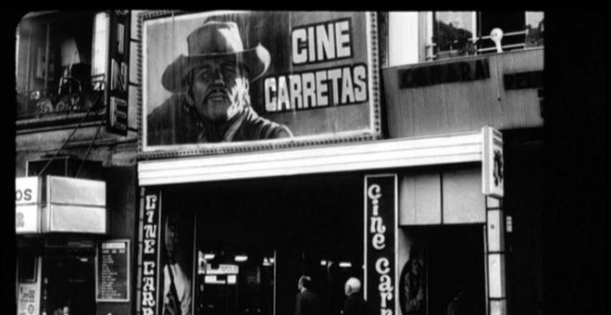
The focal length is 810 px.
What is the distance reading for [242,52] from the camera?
52.0 feet

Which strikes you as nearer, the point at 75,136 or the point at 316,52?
the point at 316,52

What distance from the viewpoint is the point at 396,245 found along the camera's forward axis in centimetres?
1407

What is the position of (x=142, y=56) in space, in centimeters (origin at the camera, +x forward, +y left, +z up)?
(1694, 341, 211)

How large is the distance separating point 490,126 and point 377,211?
2.49m

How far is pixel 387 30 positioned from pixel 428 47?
0.82m

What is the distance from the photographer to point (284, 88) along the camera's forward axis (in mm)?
15391

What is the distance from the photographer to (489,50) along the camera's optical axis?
546 inches

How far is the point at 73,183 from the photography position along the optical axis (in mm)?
16516

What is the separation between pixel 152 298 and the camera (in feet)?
53.7

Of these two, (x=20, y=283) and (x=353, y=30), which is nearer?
(x=353, y=30)

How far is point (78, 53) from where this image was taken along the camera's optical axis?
18.8 m

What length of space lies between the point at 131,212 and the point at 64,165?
6.20 feet

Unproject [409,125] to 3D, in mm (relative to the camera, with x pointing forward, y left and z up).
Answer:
(14344, -1838, 564)

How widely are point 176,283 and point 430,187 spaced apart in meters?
5.73

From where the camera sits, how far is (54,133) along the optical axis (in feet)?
59.9

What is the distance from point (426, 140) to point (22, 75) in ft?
34.4

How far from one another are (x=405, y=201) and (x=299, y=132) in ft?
8.07

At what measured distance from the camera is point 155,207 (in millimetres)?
16594

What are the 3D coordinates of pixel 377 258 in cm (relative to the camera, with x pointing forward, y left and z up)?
(1416, -125, -177)
